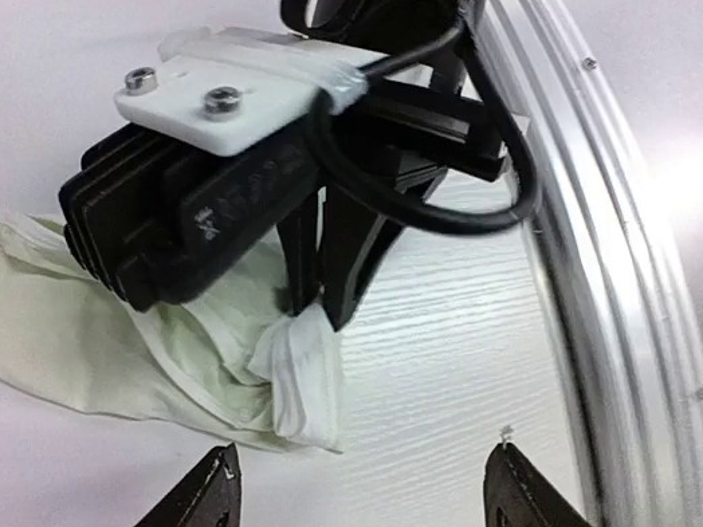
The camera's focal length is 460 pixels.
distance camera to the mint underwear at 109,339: 18 centimetres.
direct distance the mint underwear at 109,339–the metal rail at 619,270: 27 centimetres.
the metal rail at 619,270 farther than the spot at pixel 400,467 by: 4 centimetres.
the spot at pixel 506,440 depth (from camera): 21 centimetres.
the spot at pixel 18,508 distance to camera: 15 centimetres.
